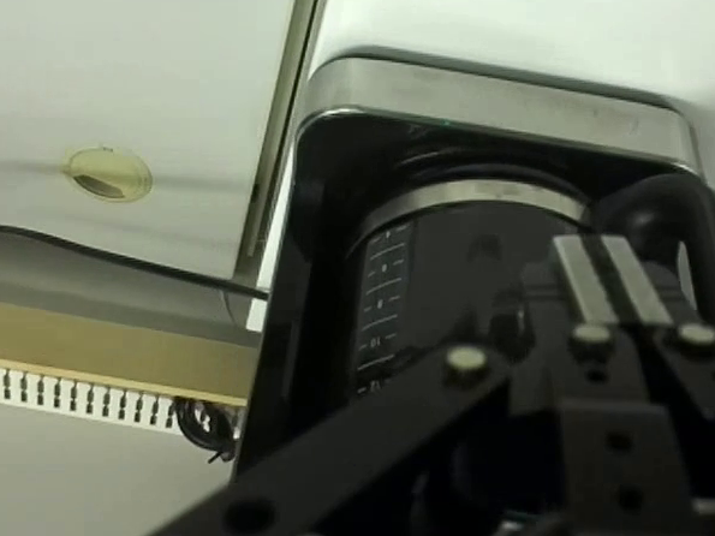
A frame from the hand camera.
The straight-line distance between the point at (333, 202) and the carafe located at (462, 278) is 94mm.
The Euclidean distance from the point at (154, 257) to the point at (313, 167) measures 417mm.
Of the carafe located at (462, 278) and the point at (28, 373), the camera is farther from the point at (28, 373).
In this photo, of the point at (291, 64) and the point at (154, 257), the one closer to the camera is the point at (291, 64).
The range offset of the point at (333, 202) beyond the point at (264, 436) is 71mm.
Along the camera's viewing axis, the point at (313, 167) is 428mm out.
